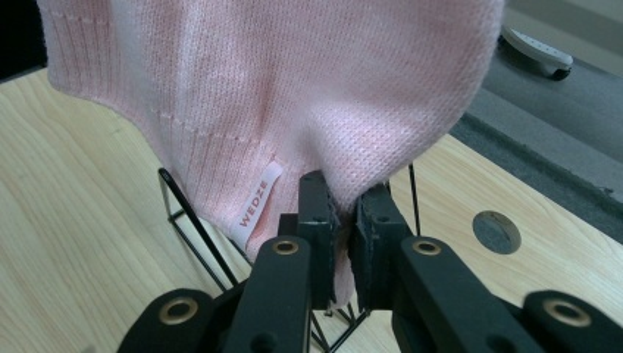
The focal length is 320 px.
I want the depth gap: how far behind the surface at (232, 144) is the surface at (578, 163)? approx. 103.4 cm
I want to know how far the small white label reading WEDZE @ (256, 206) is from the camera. approx. 15.4 cm
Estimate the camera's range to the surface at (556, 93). approx. 140.9 cm
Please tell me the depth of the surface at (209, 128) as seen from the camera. approx. 14.0 cm
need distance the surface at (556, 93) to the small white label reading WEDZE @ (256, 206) approx. 172.4 cm
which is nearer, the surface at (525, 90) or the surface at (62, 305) the surface at (62, 305)
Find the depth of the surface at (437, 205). approx. 34.4 cm
